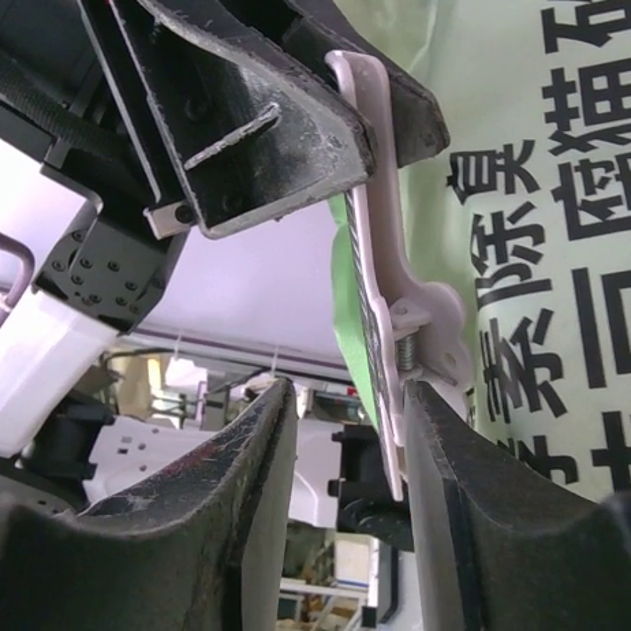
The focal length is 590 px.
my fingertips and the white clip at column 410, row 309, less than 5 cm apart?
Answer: yes
